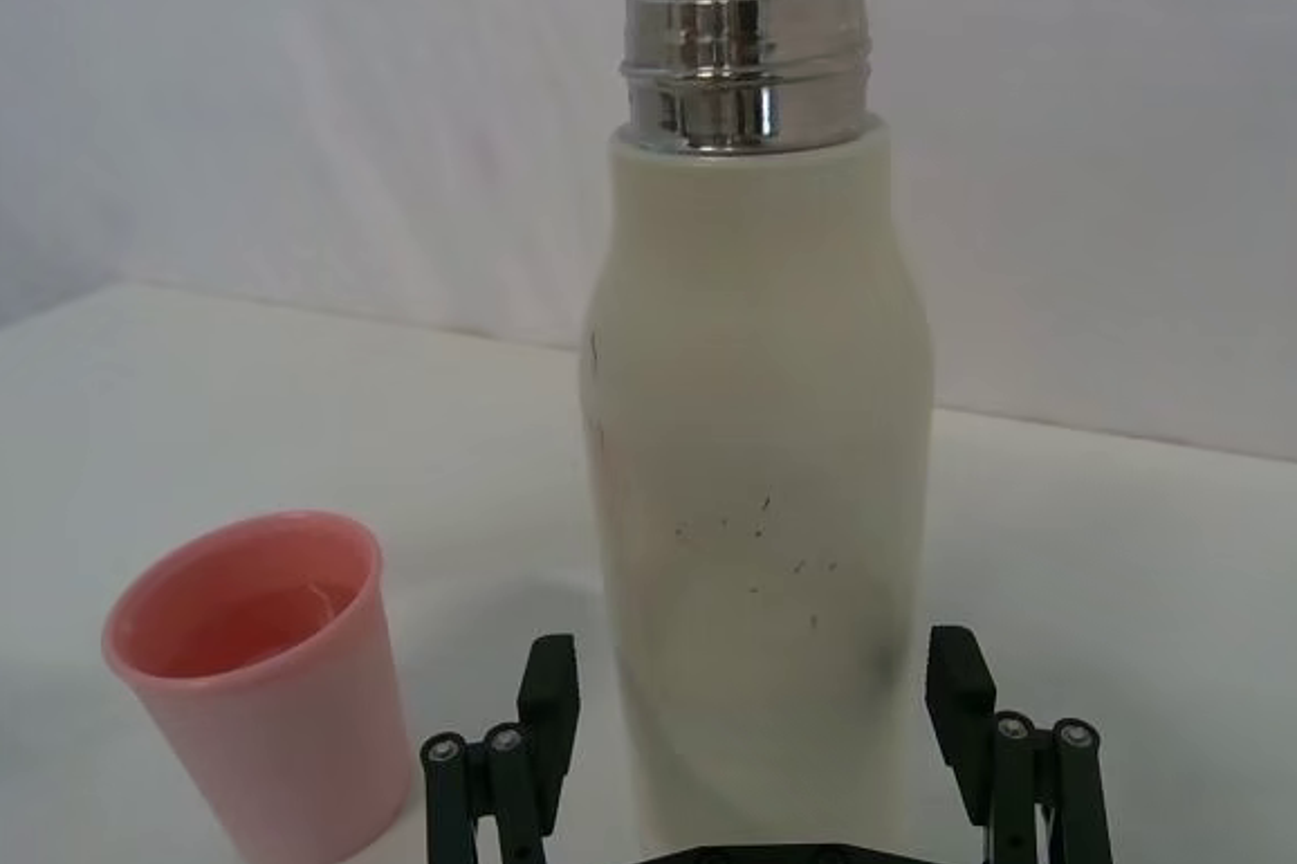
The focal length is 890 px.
The camera is separated from the cup lid by 21.1 cm.
At full length, the cup lid measures close to 10.2 cm.
Taking depth into account, the thermos at pixel [757, 470] and the cup lid at pixel [265, 687] are 14.6 cm apart.
